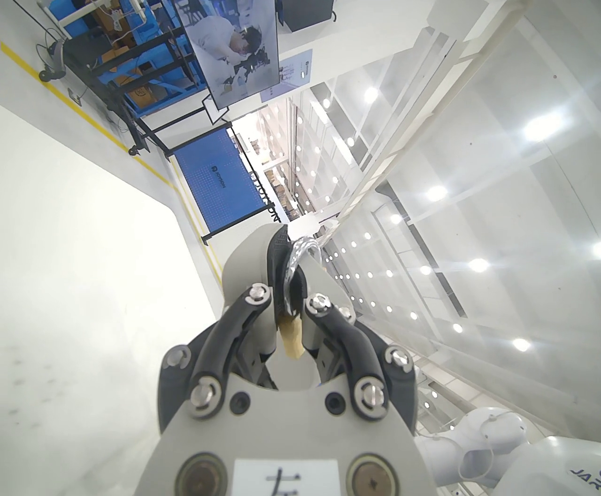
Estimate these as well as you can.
How much is the distance from the surface at (281, 492) to the surface at (340, 23), in meters? -> Close to 4.13 m.
Does the surface at (430, 180) or the surface at (370, 10) sit farther from the camera? -> It would be the surface at (430, 180).
How far are the surface at (386, 82) and the surface at (370, 10) from each other, in meters? -> 1.87 m
